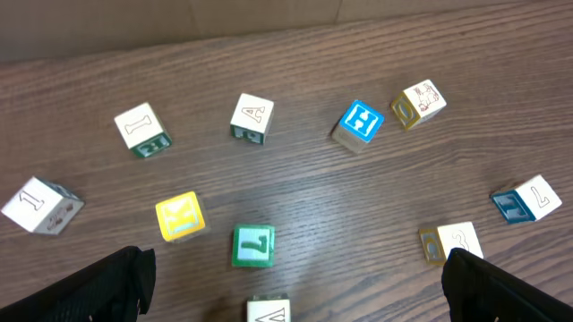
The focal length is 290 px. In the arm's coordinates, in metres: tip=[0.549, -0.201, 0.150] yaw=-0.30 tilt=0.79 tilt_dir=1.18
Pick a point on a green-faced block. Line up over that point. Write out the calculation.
Green-faced block: pixel (253, 241)
Where the gripper would land: (270, 262)
Error right in the image ≈ -0.013 m
Error up in the image ≈ 0.015 m
Image right, in the arm's axes = (cos(yaw), sin(yaw)) = (cos(-0.30), sin(-0.30)) = (0.955, -0.296)
Image up, in the arm's axes = (-sin(yaw), cos(yaw)) = (0.296, 0.955)
Move = error right × image right + error up × image up = -0.013 × (0.955, -0.296) + 0.015 × (0.296, 0.955) = (-0.008, 0.018) m
Target = tip + move = (0.549, -0.201) + (-0.008, 0.018) = (0.541, -0.183) m
Length of the move = √((-0.008)² + 0.018²) = 0.01970 m
Lined up to begin with (within 0.02 m)? 0.01970 < 0.02, so yes
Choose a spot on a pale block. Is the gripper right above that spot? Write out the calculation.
Pale block: pixel (45, 206)
Where the gripper would land: (270, 262)
Error right in the image ≈ -0.163 m
Error up in the image ≈ 0.036 m
Image right, in the arm's axes = (cos(yaw), sin(yaw)) = (cos(-0.30), sin(-0.30)) = (0.955, -0.296)
Image up, in the arm's axes = (-sin(yaw), cos(yaw)) = (0.296, 0.955)
Move = error right × image right + error up × image up = -0.163 × (0.955, -0.296) + 0.036 × (0.296, 0.955) = (-0.145, 0.083) m
Target = tip + move = (0.549, -0.201) + (-0.145, 0.083) = (0.404, -0.118) m
Length of the move = √((-0.145)² + 0.083²) = 0.167 m
Lined up (within 0.02 m)? 0.167 ≥ 0.02, so no
